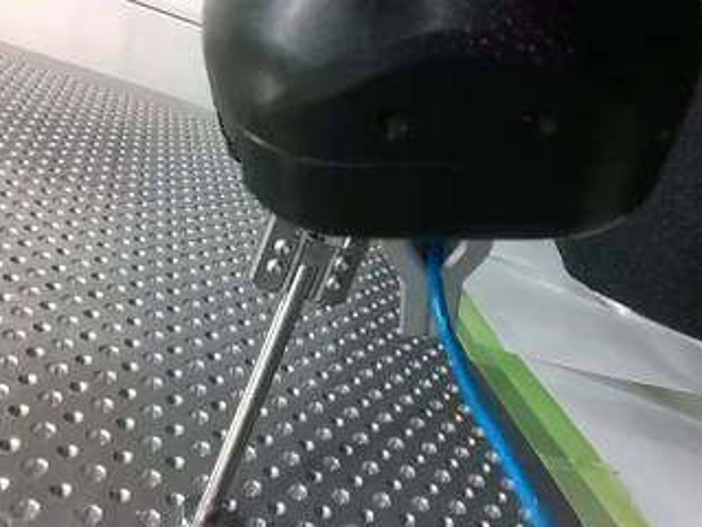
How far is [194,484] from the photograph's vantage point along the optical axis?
26.4cm

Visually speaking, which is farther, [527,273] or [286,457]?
[527,273]

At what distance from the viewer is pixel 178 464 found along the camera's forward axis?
0.895 feet

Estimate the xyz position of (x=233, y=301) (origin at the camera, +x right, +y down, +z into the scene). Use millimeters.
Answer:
(-71, 23, 406)

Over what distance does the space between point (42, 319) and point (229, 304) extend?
0.352ft

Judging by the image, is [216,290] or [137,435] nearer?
[137,435]

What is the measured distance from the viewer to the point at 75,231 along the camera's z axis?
0.41m

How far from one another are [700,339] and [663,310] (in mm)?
52

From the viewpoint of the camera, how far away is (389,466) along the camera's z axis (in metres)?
0.32

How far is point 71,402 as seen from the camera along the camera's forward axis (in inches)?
10.97

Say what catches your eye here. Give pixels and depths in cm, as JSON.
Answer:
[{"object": "green tape", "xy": [549, 438], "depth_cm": 39.7}, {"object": "small bracket", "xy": [310, 260], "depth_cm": 20.4}, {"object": "thin metal post", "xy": [253, 405], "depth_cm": 22.4}]

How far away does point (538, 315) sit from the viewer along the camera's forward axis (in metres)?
0.61

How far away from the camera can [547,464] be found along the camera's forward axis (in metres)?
0.37

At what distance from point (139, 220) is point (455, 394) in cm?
24.0

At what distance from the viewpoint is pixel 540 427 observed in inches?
16.01

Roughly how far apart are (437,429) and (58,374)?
19.1 cm

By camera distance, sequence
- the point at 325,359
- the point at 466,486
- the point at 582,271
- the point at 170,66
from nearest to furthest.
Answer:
the point at 466,486
the point at 325,359
the point at 582,271
the point at 170,66

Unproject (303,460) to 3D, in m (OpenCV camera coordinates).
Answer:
(-0.021, 0.088, 0.298)
